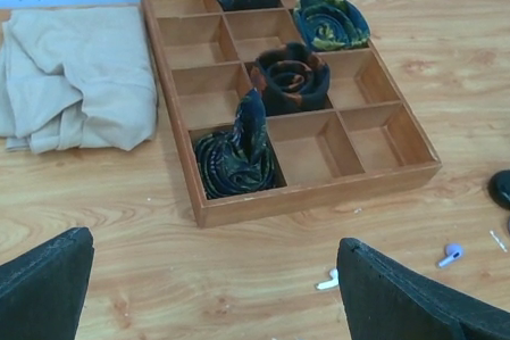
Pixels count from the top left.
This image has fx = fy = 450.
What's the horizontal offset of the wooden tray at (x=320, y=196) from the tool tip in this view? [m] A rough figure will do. For the wooden tray at (x=320, y=196): 0.10 m to the right.
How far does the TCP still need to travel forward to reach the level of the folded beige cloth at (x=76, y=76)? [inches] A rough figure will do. Around 11 in forward.
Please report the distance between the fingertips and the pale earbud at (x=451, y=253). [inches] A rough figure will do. Roughly 16 in.
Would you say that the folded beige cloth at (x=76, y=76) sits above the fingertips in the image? Yes.
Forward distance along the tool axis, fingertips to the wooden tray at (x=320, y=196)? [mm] I'd say 202 mm.
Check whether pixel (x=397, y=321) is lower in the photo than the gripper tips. Yes.
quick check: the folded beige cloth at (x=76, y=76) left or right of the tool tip Hmm, left.
